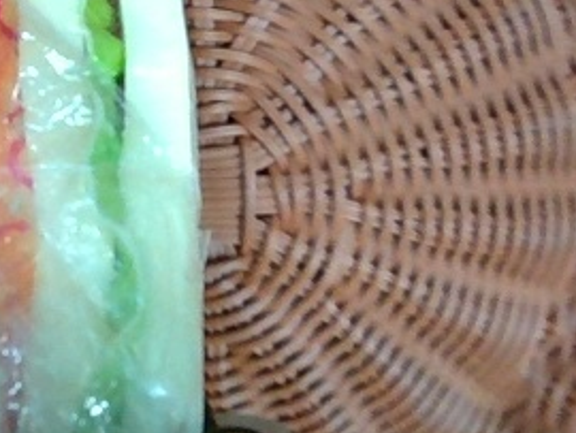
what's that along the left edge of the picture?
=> it's a sandwich in clear plastic wrap.
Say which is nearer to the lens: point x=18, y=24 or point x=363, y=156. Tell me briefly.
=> Out of point x=18, y=24 and point x=363, y=156, closest to the camera is point x=18, y=24.
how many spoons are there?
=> none
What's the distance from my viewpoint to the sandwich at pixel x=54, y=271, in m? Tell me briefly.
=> The camera sees the sandwich at pixel x=54, y=271 at a depth of 0.130m.
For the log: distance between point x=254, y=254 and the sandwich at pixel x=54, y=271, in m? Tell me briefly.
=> Measured in 3D, the distance from point x=254, y=254 to the sandwich at pixel x=54, y=271 is 0.094m.
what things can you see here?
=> a wrapped sandwich and a wicker basket
